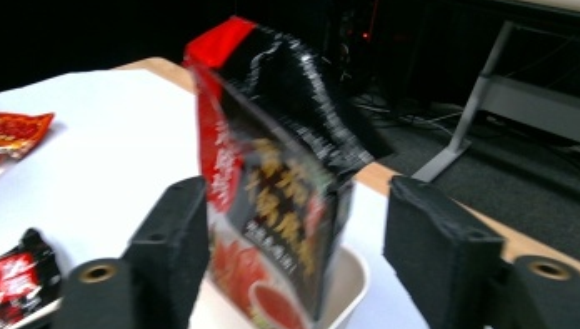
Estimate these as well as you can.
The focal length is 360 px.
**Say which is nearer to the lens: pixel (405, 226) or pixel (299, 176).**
pixel (405, 226)

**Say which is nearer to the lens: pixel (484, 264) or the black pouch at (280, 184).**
pixel (484, 264)

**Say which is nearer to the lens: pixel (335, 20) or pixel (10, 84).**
pixel (10, 84)

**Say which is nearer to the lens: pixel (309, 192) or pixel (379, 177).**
pixel (309, 192)

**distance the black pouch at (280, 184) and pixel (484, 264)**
0.120 m

